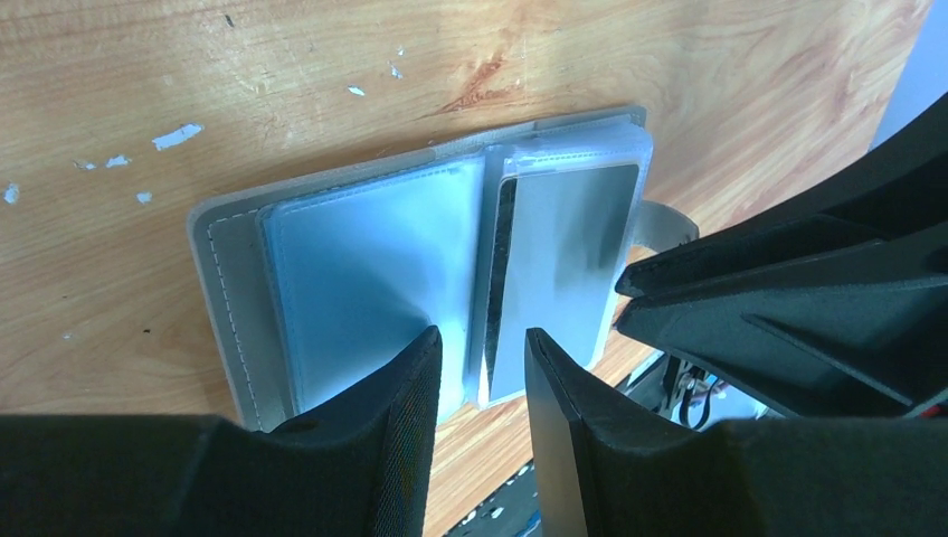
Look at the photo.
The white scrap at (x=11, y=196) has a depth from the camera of 79 mm.
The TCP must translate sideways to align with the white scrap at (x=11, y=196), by 77 mm to the left.
